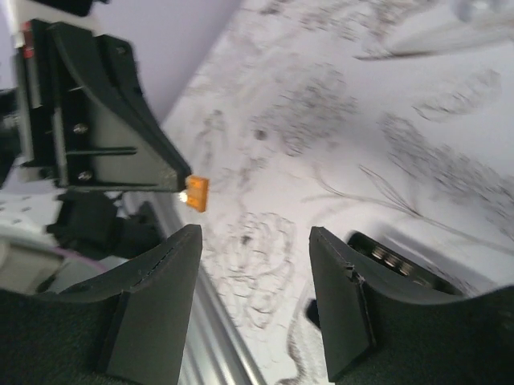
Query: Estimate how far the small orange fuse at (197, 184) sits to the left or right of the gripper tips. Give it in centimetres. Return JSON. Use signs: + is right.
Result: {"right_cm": -3.0}
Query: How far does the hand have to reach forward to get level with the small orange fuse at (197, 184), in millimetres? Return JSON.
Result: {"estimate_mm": 39}
